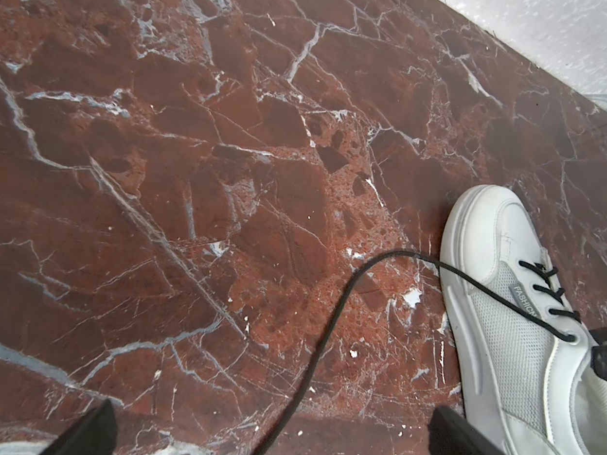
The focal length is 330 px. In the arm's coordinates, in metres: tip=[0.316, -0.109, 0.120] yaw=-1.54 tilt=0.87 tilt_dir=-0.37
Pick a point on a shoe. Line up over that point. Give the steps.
Shoe: at (536, 395)
Where the gripper would land: (185, 391)
Error right in the picture ~ 0.234 m
Error up in the picture ~ -0.009 m
Picture right, in the arm's axes = (cos(yaw), sin(yaw)) = (cos(-1.54), sin(-1.54)) = (0.031, -1.000)
Picture up, in the arm's axes = (-sin(yaw), cos(yaw)) = (1.000, 0.031)
Move = error right * picture right + error up * picture up = 0.234 * (0.031, -1.000) + (-0.009) * (1.000, 0.031) = (-0.002, -0.234) m
Target = tip + move = (0.316, -0.109) + (-0.002, -0.234) = (0.314, -0.343) m
Distance to move = sqrt((-0.002)**2 + (-0.234)**2) = 0.234 m
Lined up to begin with (within 0.02 m)? 0.234 >= 0.02, so no
